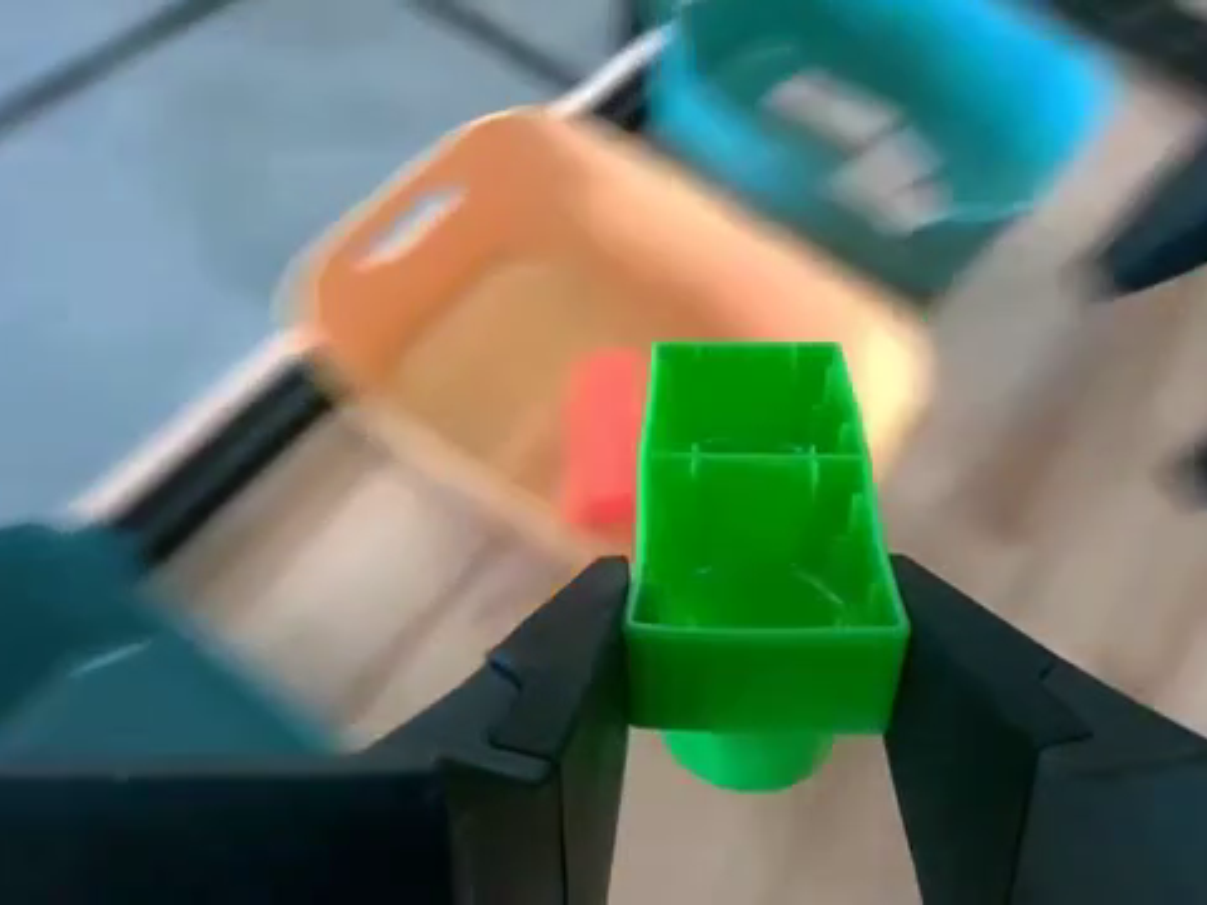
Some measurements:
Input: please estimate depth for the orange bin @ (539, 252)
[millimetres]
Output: 381
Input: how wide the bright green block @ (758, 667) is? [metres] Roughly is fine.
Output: 0.03
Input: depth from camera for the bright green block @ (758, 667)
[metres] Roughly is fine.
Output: 0.09
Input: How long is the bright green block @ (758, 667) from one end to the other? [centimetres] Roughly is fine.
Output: 6
